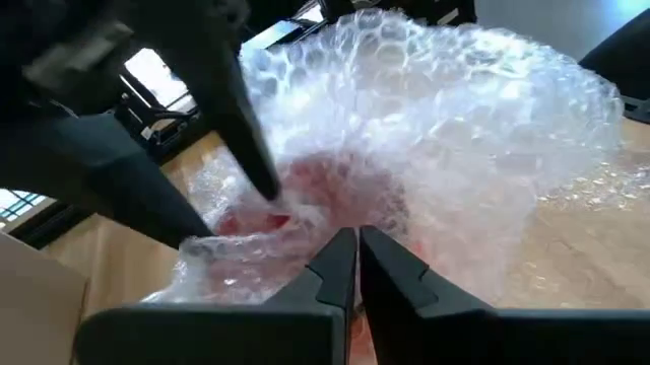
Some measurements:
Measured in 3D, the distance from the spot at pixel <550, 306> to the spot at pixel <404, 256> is 12 centimeters.
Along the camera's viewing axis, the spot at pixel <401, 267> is 7 centimeters out.
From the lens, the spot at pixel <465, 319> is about 4 centimeters away.
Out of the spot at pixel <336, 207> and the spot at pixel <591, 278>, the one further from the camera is the spot at pixel <591, 278>.
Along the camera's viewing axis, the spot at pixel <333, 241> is 9 centimeters out.
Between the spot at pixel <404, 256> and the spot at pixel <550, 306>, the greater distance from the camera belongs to the spot at pixel <550, 306>.
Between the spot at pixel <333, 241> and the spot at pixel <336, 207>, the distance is 4 centimeters.
